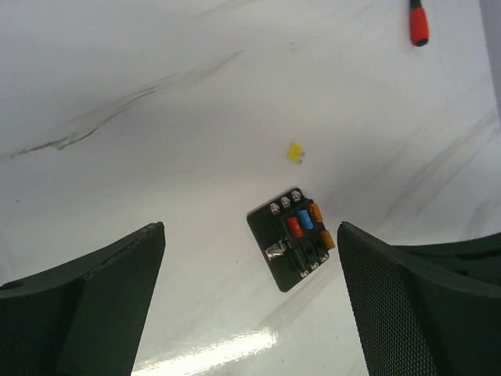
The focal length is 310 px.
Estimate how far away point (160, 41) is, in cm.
27.9
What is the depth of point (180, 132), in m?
0.277
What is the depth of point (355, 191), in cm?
37.3
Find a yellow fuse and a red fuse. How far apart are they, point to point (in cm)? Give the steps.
Yellow fuse: pixel (296, 153), depth ≈ 33.6 cm
Red fuse: pixel (293, 221), depth ≈ 28.9 cm
Difference across the image ≈ 7.0 cm
Depth difference = 33.6 - 28.9 = 4.7 cm
Total distance = √(difference across the image² + depth difference²) = √(7.0² + 4.7²) = 8.4 cm
